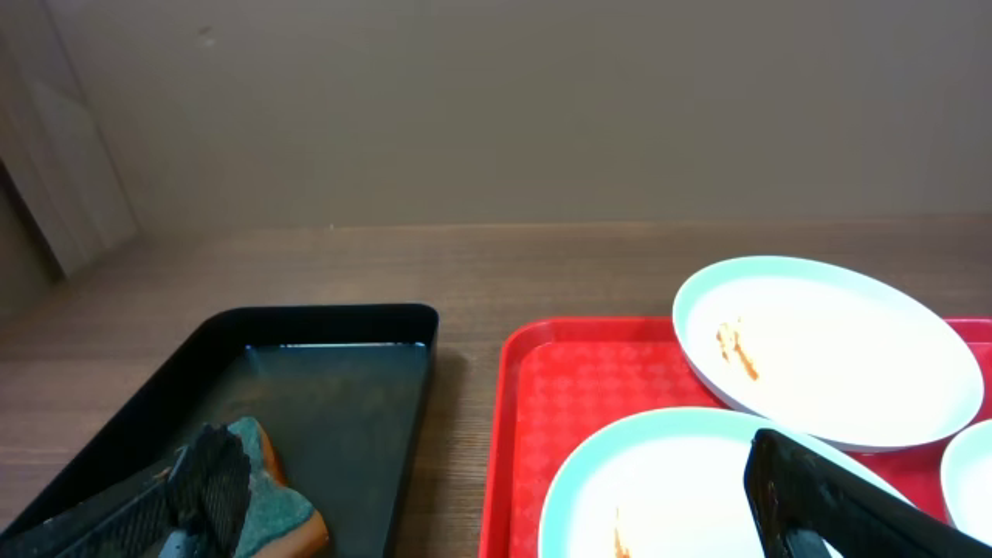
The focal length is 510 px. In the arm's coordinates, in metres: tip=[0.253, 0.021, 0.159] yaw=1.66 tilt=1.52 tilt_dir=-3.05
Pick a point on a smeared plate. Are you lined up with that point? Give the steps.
Smeared plate: pixel (865, 366)
Spot straight below the gripper: below the picture
Gap right in the picture: about 0.254 m
Gap up in the picture: about 0.211 m
Picture right, in the arm's axes = (cos(yaw), sin(yaw)) = (cos(1.66), sin(1.66)) = (-0.089, 0.996)
Picture up, in the arm's axes = (-sin(yaw), cos(yaw)) = (-0.996, -0.089)
Move = gap right * picture right + gap up * picture up = 0.254 * (-0.089, 0.996) + 0.211 * (-0.996, -0.089) = (-0.233, 0.234) m
Target = tip + move = (0.253, 0.021) + (-0.233, 0.234) = (0.020, 0.255) m
Length of the move = sqrt((-0.233)^2 + 0.234^2) = 0.330 m
Lined up (within 0.02 m)? 0.330 >= 0.02, so no
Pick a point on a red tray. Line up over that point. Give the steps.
Red tray: pixel (591, 369)
Spot straight below the gripper: below the picture
Gap right in the picture: about 0.063 m
Gap up in the picture: about 0.225 m
Picture right, in the arm's axes = (cos(yaw), sin(yaw)) = (cos(1.66), sin(1.66)) = (-0.089, 0.996)
Picture up, in the arm's axes = (-sin(yaw), cos(yaw)) = (-0.996, -0.089)
Move = gap right * picture right + gap up * picture up = 0.063 * (-0.089, 0.996) + 0.225 * (-0.996, -0.089) = (-0.230, 0.043) m
Target = tip + move = (0.253, 0.021) + (-0.230, 0.043) = (0.023, 0.064) m
Length of the move = sqrt((-0.230)^2 + 0.043^2) = 0.234 m
Lined up before the move (within 0.02 m)? 0.234 >= 0.02, so no
